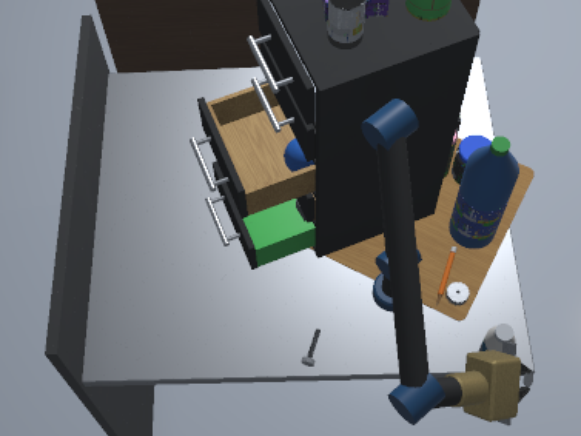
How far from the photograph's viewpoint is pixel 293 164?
1520 millimetres

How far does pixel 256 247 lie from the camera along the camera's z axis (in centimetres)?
166.4

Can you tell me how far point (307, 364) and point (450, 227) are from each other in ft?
1.255

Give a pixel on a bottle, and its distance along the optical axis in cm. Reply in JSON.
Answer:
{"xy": [347, 5], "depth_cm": 119.8}

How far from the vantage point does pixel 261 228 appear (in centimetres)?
176.4

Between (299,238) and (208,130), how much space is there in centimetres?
29.1

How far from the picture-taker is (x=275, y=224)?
176.8 cm

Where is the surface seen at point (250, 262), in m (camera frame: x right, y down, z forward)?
(-0.075, 0.083, 1.703)

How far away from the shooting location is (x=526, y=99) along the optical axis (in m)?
2.881

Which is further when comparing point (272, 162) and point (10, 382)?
point (10, 382)

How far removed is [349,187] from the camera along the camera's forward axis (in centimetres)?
154.2

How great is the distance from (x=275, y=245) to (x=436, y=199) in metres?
0.321

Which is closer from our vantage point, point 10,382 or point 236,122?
point 236,122

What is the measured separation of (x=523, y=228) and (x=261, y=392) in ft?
2.930

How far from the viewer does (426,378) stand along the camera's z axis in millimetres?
1289

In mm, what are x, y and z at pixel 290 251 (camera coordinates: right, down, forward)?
(0, 64, 1729)

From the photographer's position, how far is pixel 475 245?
68.51 inches

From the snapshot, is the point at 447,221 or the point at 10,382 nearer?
the point at 447,221
